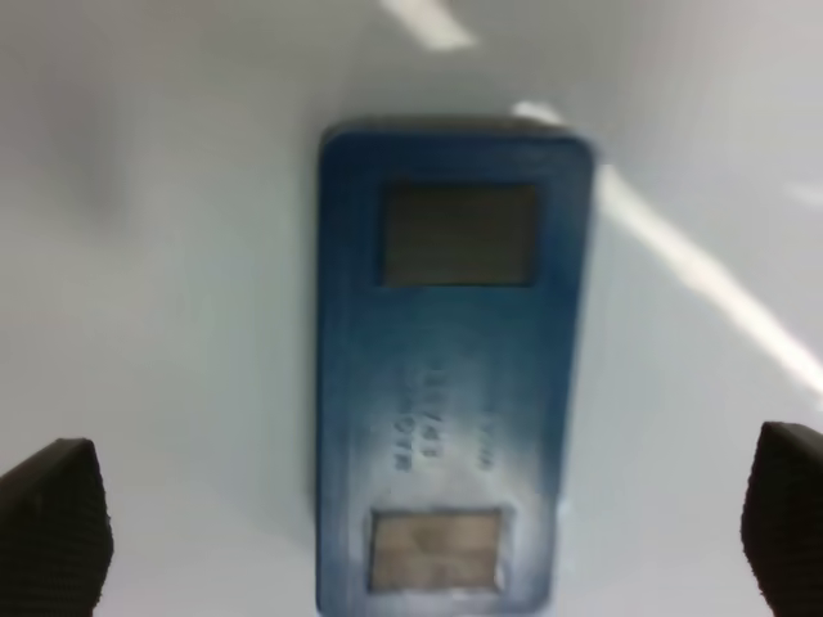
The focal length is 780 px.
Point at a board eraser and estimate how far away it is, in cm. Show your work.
Location: (455, 224)
Edges: (318, 368), (571, 369)
Span in pixels = √((571 − 318)² + (369 − 368)²) = 253 px
True span ≈ 5.9 cm
Distance = focal length × true span ÷ span in pixels = 780 × 5.9 ÷ 253 = 18.2 cm
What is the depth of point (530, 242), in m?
0.177
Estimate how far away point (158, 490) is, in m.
0.189
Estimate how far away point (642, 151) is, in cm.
17.9
